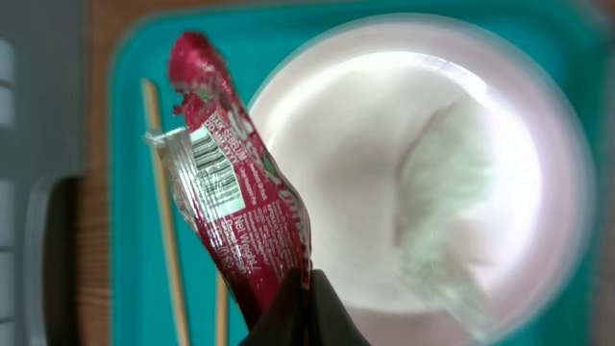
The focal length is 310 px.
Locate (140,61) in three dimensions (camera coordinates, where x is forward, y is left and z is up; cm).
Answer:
(20.5, 10.8, 7.3)

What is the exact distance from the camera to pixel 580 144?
14.0 centimetres

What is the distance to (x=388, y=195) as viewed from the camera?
16.3 centimetres

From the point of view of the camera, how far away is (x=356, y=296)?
17.1cm

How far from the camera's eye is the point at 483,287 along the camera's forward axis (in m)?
0.152

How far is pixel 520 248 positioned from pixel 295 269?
11.9cm

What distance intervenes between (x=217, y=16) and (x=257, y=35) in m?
0.028

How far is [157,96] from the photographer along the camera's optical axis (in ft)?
0.672

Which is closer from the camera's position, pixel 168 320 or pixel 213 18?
pixel 213 18

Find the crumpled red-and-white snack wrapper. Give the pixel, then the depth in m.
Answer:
(231, 192), 0.091 m

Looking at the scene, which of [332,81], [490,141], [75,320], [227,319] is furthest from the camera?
[75,320]

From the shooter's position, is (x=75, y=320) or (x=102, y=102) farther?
(x=75, y=320)

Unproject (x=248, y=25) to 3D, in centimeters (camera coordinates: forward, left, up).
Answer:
(18.1, 3.3, 8.5)

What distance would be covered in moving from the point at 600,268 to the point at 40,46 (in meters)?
0.355

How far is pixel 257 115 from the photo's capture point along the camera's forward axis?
181 mm

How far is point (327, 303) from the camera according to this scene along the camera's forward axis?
7.0cm

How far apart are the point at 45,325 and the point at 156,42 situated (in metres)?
0.232

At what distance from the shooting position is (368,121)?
0.164 metres
